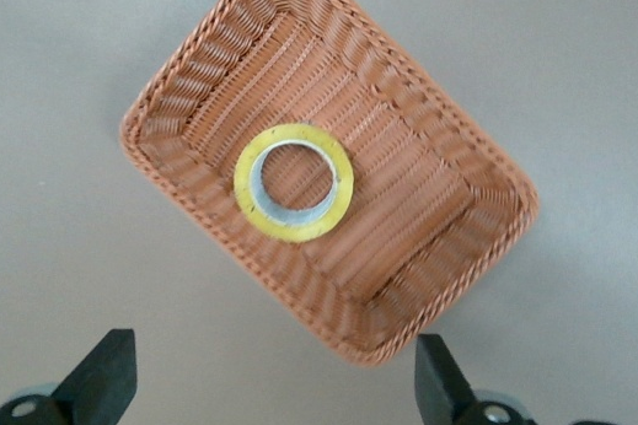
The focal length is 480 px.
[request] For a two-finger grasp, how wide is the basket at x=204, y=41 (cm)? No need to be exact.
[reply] 25cm
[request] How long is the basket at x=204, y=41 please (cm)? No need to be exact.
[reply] 34cm
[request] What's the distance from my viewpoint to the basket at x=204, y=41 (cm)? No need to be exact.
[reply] 43cm
